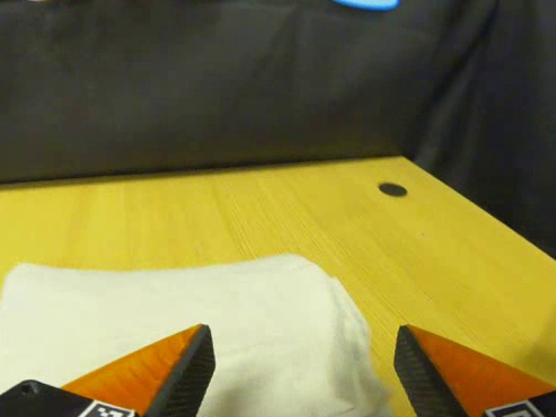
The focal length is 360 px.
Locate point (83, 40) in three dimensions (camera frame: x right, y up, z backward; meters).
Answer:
(-0.280, 0.257, -0.388)

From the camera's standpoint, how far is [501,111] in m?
0.699

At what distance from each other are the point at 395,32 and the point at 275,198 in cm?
41.0

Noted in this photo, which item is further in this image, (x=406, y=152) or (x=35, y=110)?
(x=406, y=152)

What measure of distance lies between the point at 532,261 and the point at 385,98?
43.9cm

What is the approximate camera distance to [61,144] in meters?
0.477

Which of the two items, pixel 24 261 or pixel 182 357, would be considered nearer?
pixel 182 357

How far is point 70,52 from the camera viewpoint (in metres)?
0.391

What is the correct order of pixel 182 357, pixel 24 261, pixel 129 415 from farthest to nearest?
pixel 24 261
pixel 182 357
pixel 129 415

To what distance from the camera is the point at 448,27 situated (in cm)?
56.9

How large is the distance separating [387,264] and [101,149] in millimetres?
473

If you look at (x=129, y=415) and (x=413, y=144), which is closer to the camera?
(x=129, y=415)

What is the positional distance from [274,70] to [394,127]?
30.7 centimetres

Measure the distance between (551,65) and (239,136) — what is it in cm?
73.6

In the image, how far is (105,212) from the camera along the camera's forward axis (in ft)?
1.652

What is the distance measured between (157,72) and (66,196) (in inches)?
10.88

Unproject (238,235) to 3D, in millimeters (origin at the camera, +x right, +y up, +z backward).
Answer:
(-56, -42, -491)

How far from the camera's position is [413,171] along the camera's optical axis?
0.698 meters

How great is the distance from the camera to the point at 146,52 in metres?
0.441

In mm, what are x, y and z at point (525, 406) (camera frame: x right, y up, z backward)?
(65, -64, -64)

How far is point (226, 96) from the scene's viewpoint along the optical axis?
0.535 m

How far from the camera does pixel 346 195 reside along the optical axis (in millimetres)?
592

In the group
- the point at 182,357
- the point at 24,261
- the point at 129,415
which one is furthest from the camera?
the point at 24,261
